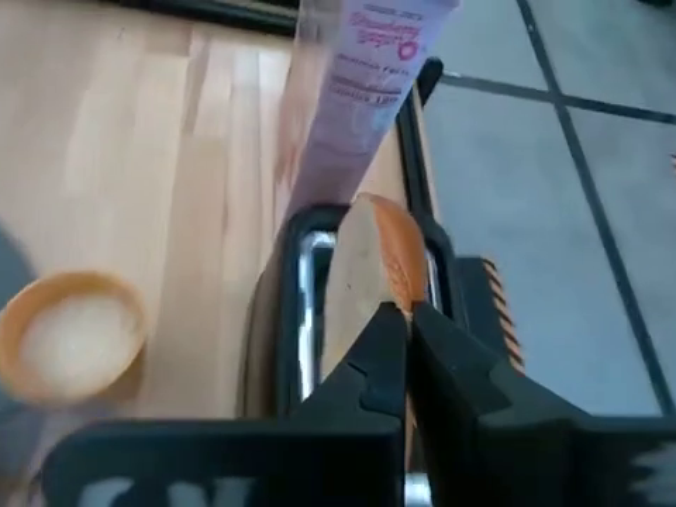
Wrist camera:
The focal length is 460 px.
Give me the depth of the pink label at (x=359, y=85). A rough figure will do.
About 0.26 m
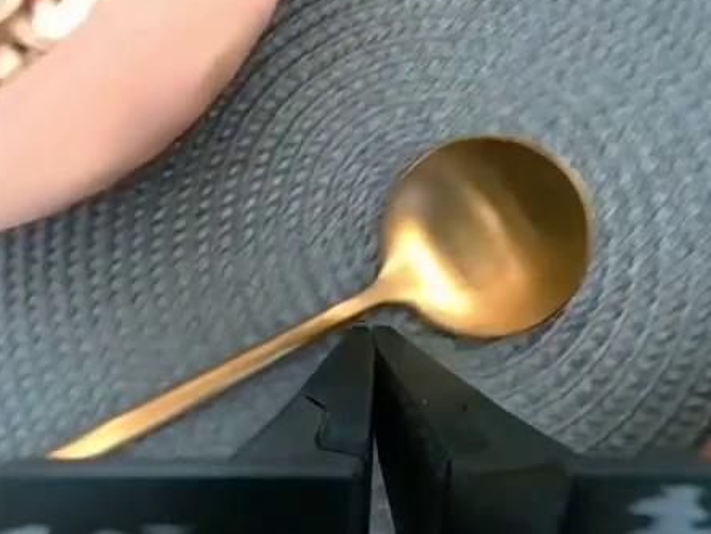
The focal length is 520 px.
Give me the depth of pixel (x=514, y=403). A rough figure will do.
About 0.11 m
